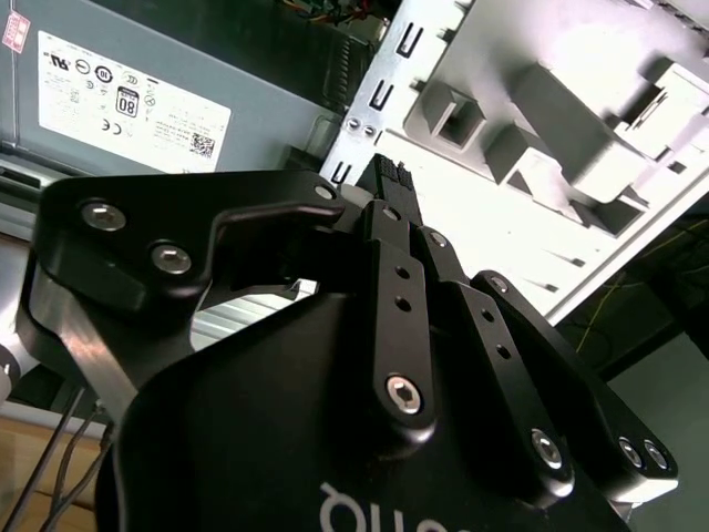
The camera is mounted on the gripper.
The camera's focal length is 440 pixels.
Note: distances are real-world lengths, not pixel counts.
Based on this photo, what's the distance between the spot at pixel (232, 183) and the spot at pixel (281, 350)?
Approximately 4.6 cm.

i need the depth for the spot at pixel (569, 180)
Approximately 23.1 cm.

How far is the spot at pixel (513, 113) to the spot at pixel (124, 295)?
Roughly 34.2 cm.

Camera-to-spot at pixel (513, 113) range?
That's 34.5 cm.

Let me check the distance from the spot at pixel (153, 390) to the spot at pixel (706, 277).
About 195.6 cm apart.

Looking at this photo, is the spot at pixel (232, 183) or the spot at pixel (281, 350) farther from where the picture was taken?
The spot at pixel (232, 183) is further away.

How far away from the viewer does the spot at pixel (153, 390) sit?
Somewhere near 6.0 cm.

